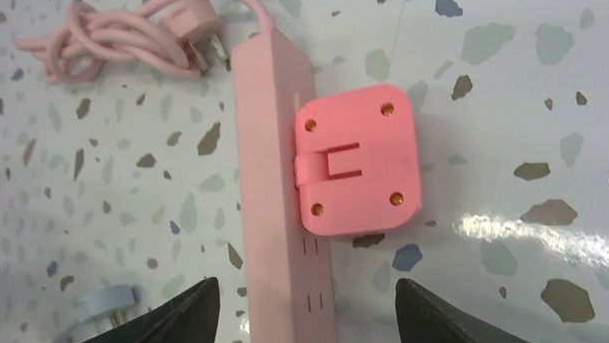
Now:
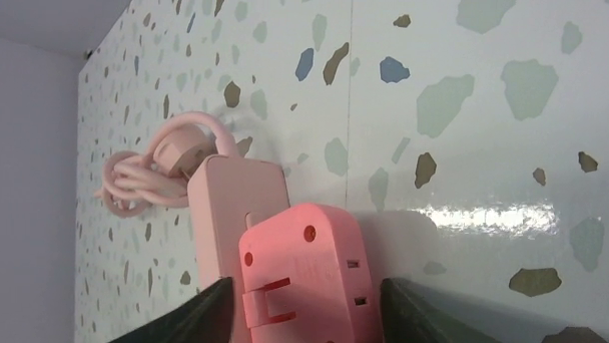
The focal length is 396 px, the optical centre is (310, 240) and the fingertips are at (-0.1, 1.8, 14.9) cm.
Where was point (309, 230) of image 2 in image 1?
[386, 106]
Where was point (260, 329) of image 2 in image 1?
[316, 185]
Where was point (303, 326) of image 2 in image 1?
[368, 181]
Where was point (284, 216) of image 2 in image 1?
[359, 92]
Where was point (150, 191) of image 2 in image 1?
[152, 52]
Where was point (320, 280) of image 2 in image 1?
[392, 147]
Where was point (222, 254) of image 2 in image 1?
[281, 119]
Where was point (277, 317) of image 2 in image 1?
[340, 174]
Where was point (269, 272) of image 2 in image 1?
[335, 137]
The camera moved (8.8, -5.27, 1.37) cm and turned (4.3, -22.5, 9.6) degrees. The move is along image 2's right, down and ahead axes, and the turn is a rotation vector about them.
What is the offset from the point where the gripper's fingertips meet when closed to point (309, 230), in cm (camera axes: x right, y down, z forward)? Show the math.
Match in image 1: (386, 106)
Lens distortion: small
With the camera's turn undone = (386, 106) rotated by (-4.3, 22.5, -9.6) degrees = (539, 94)
Shift in x = 539 − 309 = 230 px
Pixels from centre = 539 − 310 = 229 px
Depth = (focal length × move right − pixels from centre × move ahead) / shift = (396 × 8.8 − 229 × 1.37) / 230 = (3484.8 − 313.73) / 230 = 3171.07 / 230 = 13.8 cm
Right of the camera = (x − centre x) × depth / focal length = (309 − 310) × 13.8 / 396 = 0.0 cm
Down from the camera = (y − centre y) × depth / focal length = (230 − 240) × 13.8 / 396 = -0.3 cm
Offset = (right, down, depth) − fingertips = (0.0, -0.3, 13.8) − (-0.1, 1.8, 14.9) = (0.1, -2.1, -1.1) cm
Would the fingertips close on that exact spot? no
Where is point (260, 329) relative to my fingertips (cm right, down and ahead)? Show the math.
Match in image 1: (316, 185)
Lens distortion: small
With the camera's turn undone = (316, 185) rotated by (-4.3, 22.5, -9.6) degrees = (472, 198)
Shift in x = 472 − 260 = 212 px
Pixels from centre = 472 − 310 = 162 px
Depth = (focal length × move right − pixels from centre × move ahead) / shift = (396 × 8.8 − 162 × 1.37) / 212 = (3484.8 − 221.94) / 212 = 3262.86 / 212 = 15.4 cm
Right of the camera = (x − centre x) × depth / focal length = (260 − 310) × 15.4 / 396 = -1.9 cm
Down from the camera = (y − centre y) × depth / focal length = (329 − 240) × 15.4 / 396 = 3.5 cm
Offset = (right, down, depth) − fingertips = (-1.9, 3.5, 15.4) − (-0.1, 1.8, 14.9) = (-1.8, 1.7, 0.5) cm
Would the fingertips close on that exact spot? maybe
